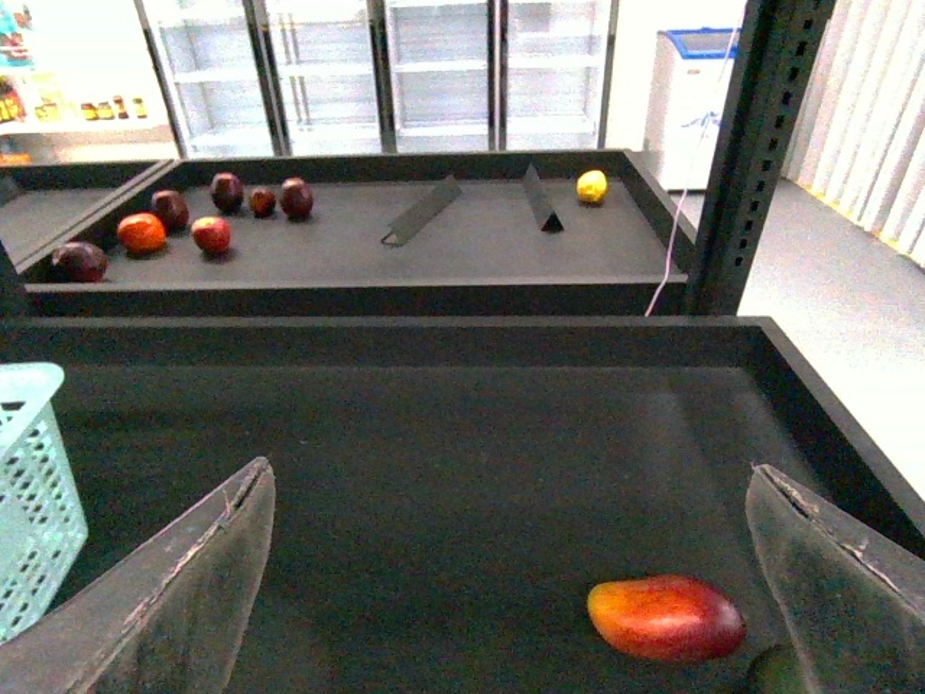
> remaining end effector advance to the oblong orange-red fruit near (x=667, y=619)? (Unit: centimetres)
approx. 21.3 centimetres
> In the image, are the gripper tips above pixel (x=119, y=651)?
yes
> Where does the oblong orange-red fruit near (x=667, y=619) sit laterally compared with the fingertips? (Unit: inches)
6.1 inches right
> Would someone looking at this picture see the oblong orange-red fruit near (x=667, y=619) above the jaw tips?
no
